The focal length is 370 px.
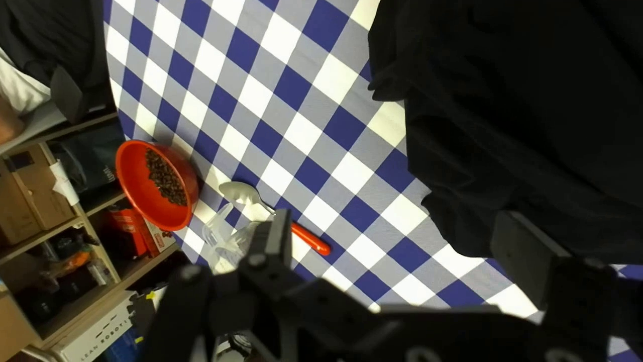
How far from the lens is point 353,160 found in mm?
452

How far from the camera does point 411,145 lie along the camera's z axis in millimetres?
364

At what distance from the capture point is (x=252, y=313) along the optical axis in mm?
114

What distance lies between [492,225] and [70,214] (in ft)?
5.474

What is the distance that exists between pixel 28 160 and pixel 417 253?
158.6 centimetres

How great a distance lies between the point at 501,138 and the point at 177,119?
48.3cm

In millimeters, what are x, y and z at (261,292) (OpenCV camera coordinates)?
(-17, 31, 104)

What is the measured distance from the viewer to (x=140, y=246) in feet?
5.809

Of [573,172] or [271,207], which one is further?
[271,207]

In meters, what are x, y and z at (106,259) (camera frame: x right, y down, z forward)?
(-0.940, 0.342, 1.616)

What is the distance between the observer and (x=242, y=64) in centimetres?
47.4

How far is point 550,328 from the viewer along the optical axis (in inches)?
3.23

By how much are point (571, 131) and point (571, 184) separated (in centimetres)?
4.2

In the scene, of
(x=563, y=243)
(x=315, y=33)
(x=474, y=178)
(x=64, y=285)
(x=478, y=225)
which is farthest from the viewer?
(x=64, y=285)

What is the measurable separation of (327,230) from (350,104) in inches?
7.40

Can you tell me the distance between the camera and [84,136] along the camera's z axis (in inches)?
59.96

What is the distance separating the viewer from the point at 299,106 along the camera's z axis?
1.501ft

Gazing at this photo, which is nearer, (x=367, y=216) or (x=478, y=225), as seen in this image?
(x=478, y=225)

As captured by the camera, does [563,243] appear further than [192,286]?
Yes

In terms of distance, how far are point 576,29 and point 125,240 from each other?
195.5cm

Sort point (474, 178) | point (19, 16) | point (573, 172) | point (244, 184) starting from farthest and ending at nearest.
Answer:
point (19, 16), point (244, 184), point (474, 178), point (573, 172)

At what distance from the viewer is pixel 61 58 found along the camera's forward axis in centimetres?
105.8

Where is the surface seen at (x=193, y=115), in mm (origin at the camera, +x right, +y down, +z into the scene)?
(-194, -100, 559)
